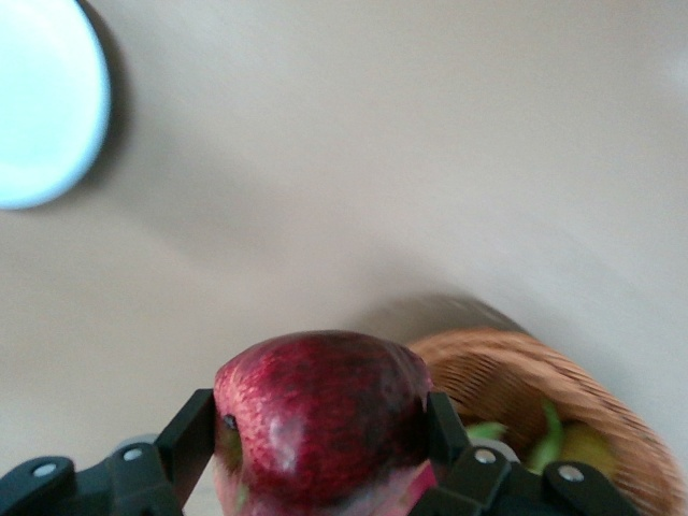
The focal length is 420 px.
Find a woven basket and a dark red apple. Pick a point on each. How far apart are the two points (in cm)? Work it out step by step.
Woven basket: pixel (496, 373), depth ≈ 38.5 cm
Dark red apple: pixel (320, 421), depth ≈ 12.4 cm
Offset across the image ≈ 15.6 cm
Depth offset = 38.5 − 12.4 = 26.1 cm
Straight-line distance = √(offset across the image² + depth offset²) = √(15.6² + 26.1²) = 30.4 cm
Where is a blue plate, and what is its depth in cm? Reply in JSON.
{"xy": [54, 67], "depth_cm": 33.2}
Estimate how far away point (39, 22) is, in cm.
32.5
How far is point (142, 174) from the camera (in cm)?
35.9
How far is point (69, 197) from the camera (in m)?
0.362
